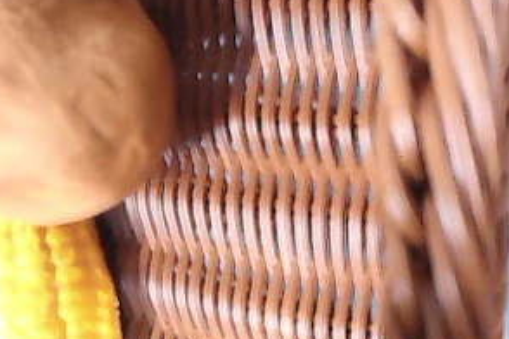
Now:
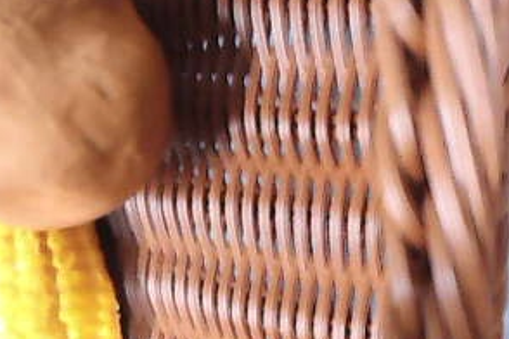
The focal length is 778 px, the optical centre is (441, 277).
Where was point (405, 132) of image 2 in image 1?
moved
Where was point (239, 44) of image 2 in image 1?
moved
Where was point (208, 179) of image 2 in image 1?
moved
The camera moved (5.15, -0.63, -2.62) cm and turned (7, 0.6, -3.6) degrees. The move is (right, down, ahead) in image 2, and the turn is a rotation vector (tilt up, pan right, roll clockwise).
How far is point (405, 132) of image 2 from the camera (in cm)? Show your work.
Match in image 1: it moved, so can't triangulate
Estimated depth ~ 9.0 cm
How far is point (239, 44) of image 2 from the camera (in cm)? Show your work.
Match in image 1: it moved, so can't triangulate
Estimated depth ~ 17.4 cm
